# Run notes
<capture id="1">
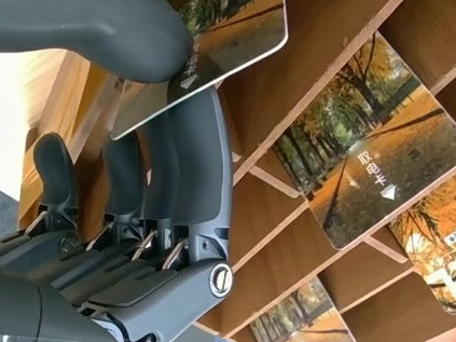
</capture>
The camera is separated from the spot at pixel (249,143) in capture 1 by 6 in.
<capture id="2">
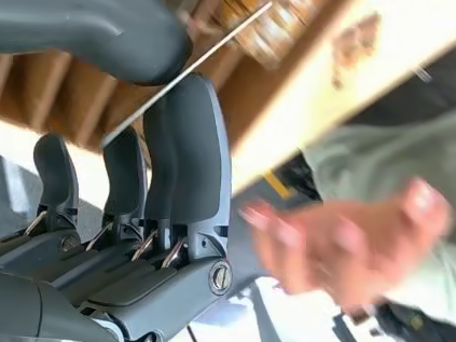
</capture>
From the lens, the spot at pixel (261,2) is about 9 in away.
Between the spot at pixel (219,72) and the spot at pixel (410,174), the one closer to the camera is the spot at pixel (219,72).
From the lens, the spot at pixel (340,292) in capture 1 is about 8 in away.
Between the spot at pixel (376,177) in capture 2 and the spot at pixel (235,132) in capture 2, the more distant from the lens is the spot at pixel (376,177) in capture 2.
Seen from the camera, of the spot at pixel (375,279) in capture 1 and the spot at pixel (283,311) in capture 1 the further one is the spot at pixel (283,311) in capture 1.
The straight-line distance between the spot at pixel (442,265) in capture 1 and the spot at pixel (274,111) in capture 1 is 3 in.
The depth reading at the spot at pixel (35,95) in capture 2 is 11 in.
